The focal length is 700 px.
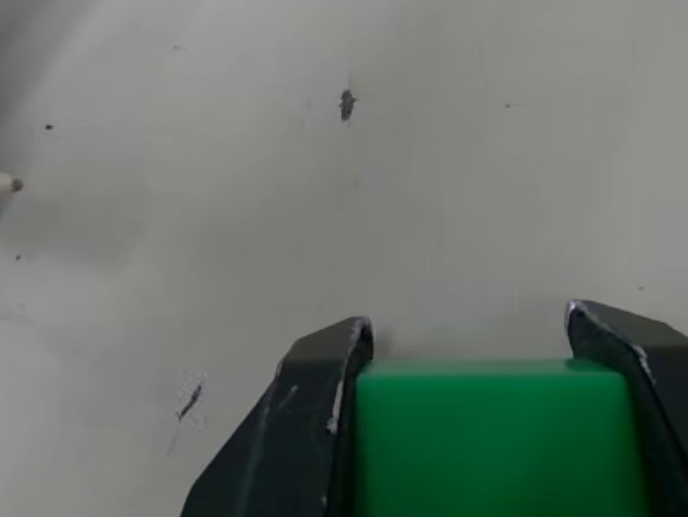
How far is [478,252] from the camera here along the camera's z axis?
0.113m

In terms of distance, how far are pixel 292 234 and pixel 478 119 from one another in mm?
40

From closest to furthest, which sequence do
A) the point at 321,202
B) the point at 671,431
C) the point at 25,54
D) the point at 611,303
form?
the point at 671,431
the point at 611,303
the point at 321,202
the point at 25,54

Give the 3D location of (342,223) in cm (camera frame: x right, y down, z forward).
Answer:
(0.0, -0.6, 12.3)

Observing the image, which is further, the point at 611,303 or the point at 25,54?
the point at 25,54

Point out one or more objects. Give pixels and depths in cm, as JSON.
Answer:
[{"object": "green block", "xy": [497, 482], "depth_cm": 6.4}]

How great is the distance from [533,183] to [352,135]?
0.120 feet

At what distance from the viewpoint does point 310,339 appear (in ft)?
0.281

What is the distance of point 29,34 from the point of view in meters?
0.183

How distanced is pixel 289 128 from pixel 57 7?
8.7 cm

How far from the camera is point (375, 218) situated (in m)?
0.122

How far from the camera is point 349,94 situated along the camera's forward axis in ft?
0.456

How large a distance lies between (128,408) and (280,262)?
35 millimetres

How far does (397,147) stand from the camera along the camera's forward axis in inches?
5.08

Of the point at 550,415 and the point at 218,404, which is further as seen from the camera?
the point at 218,404

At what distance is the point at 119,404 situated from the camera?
118 millimetres

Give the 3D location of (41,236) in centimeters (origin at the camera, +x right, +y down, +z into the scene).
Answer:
(-6.0, -0.4, 14.4)

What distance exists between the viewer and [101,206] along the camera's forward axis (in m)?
0.143
